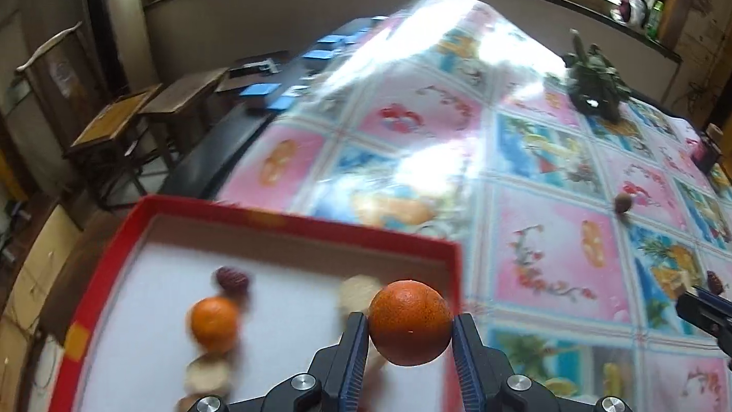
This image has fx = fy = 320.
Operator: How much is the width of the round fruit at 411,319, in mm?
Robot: 30 mm
